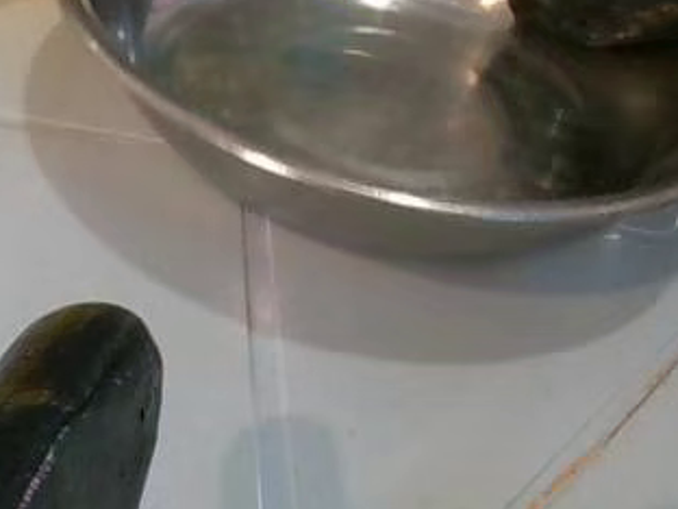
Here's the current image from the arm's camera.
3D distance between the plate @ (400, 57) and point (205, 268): 4.1 inches
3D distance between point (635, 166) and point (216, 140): 4.3 inches
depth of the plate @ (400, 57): 9.7 inches
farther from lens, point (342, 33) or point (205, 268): point (342, 33)
